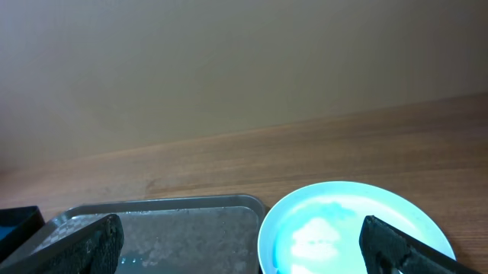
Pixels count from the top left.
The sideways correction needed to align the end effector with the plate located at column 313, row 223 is 88 mm right.
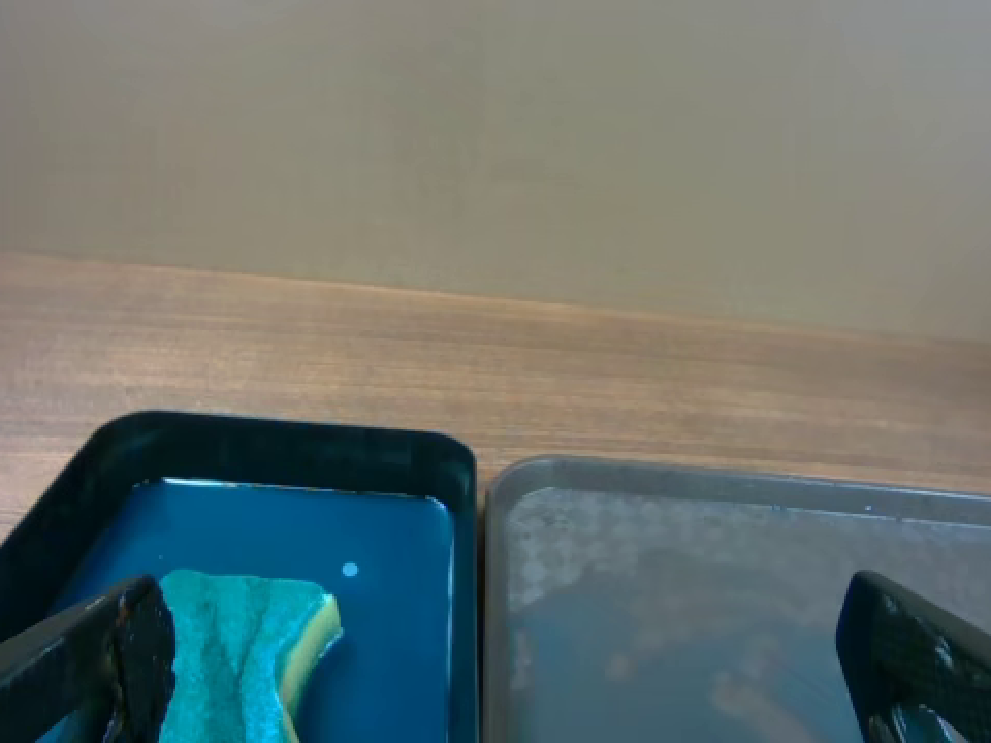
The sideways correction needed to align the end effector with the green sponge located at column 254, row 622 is 95 mm left.
